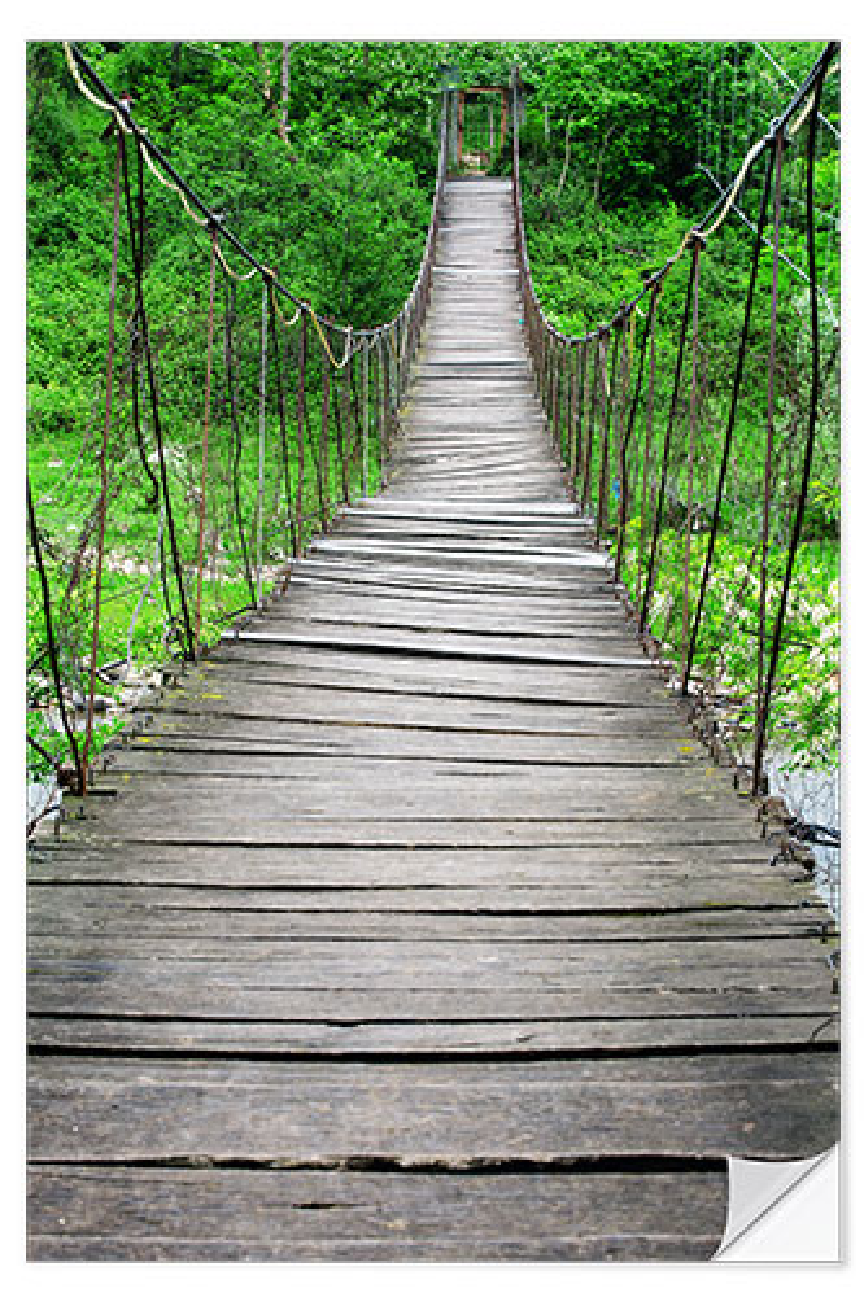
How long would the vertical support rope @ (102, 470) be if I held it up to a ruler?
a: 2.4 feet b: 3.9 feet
b

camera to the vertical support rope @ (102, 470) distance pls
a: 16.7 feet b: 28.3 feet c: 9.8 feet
c

